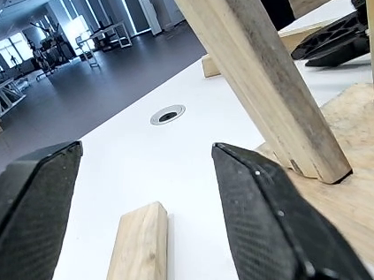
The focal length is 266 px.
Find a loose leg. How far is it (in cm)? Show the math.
Position in the image: (135, 273)
Edge pixels: (108, 266), (168, 271)
Span in the image = sqrt((168 - 108)^2 + (271 - 266)^2) = 60 px
Real span ≈ 4.0 cm
Depth = focal length * real span / span in the image = 266 * 4.0 / 60 = 17.7 cm
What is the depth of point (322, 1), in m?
0.148
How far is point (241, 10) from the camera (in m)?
0.126
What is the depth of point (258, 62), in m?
0.131
